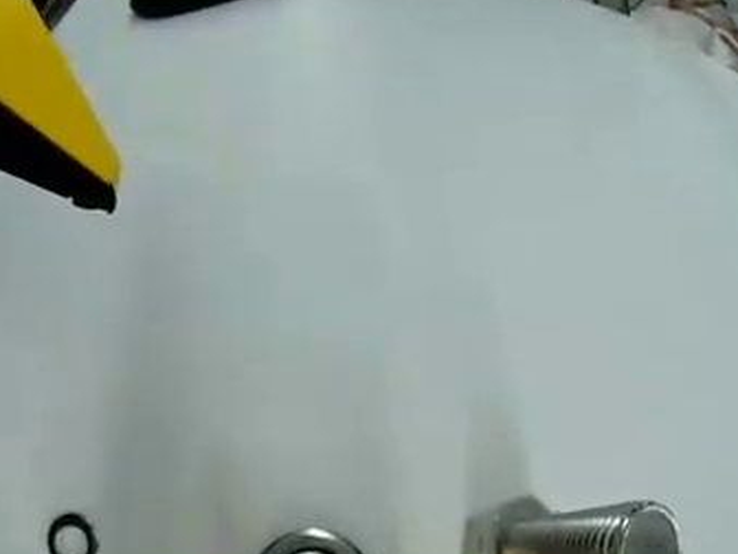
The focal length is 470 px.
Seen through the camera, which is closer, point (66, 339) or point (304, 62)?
point (66, 339)

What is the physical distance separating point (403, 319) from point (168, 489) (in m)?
0.091

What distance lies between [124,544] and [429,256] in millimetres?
139

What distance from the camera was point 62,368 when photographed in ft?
0.424

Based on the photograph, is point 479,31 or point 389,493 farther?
point 479,31

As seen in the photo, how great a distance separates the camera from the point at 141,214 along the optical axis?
0.165m

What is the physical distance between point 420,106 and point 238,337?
0.142 metres

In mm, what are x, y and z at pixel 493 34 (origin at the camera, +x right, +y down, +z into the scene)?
(86, -165, 274)

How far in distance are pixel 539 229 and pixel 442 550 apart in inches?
5.03

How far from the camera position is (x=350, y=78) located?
0.222 m

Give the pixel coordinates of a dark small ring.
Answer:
(71, 546)

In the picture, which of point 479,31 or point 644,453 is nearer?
point 644,453

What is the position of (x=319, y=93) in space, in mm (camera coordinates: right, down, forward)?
(-20, -89, 212)

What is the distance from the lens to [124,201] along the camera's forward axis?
0.168m

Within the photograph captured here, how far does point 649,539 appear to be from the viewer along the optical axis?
0.208ft

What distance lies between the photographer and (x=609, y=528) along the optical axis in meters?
0.068

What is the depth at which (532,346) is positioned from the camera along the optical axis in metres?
0.155

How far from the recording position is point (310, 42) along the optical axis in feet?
0.783
